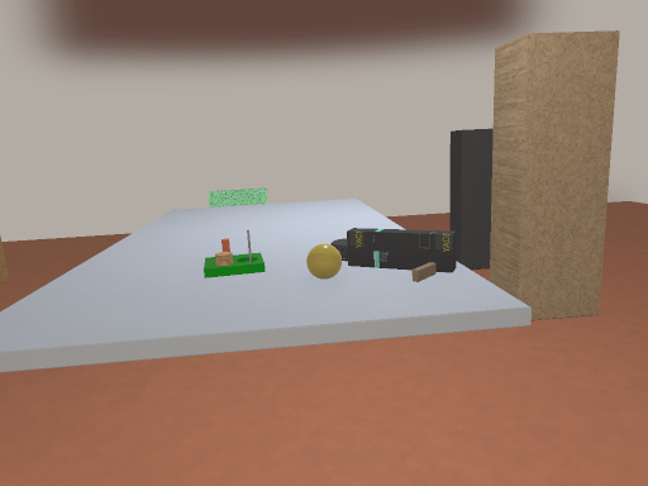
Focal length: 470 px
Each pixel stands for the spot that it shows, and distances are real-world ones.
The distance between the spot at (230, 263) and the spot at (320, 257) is 8.4 inches.
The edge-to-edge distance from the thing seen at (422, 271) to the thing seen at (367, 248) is 0.5 inches.
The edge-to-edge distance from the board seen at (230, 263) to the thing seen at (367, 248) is 6.7 inches.
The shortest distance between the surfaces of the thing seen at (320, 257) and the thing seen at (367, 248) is 2.5 inches.
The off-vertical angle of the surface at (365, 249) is 0°.
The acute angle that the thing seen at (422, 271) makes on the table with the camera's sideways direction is 48°.
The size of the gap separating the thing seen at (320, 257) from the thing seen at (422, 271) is 5.1 inches.
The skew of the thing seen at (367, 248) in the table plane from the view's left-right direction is 25°.
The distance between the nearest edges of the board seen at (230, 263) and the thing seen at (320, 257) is 4.3 inches.
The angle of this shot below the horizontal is 12°.
